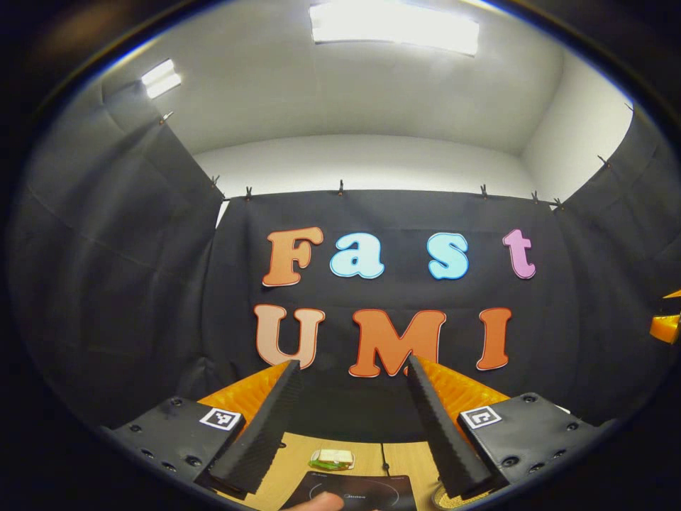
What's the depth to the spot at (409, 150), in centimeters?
217.0 centimeters.

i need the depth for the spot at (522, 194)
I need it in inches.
70.6 inches.

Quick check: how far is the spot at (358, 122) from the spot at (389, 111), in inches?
16.1 inches.

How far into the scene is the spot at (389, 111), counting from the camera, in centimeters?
201.4 centimeters.

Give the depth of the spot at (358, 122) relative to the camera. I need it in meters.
2.236 meters.

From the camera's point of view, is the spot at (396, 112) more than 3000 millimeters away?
No.

